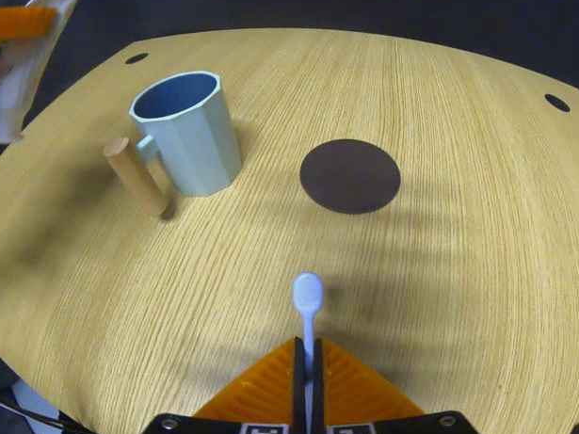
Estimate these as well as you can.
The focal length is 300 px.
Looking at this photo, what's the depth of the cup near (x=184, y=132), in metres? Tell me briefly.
The depth of the cup near (x=184, y=132) is 0.187 metres.
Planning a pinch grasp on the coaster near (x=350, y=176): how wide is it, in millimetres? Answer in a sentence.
To fit around the coaster near (x=350, y=176), the fingers should spread 88 millimetres.
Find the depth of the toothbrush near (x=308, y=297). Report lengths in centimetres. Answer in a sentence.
In this image, the depth of the toothbrush near (x=308, y=297) is roughly 13.7 centimetres.
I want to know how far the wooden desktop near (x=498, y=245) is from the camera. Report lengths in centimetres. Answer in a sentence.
Relative to the camera, the wooden desktop near (x=498, y=245) sits at a depth of 20.8 centimetres.
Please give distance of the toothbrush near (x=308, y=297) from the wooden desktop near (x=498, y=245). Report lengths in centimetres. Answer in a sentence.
Taking depth into account, the toothbrush near (x=308, y=297) and the wooden desktop near (x=498, y=245) are 17.3 centimetres apart.
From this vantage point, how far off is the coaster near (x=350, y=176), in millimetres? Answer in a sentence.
From the viewpoint of this photo, the coaster near (x=350, y=176) is 255 millimetres away.
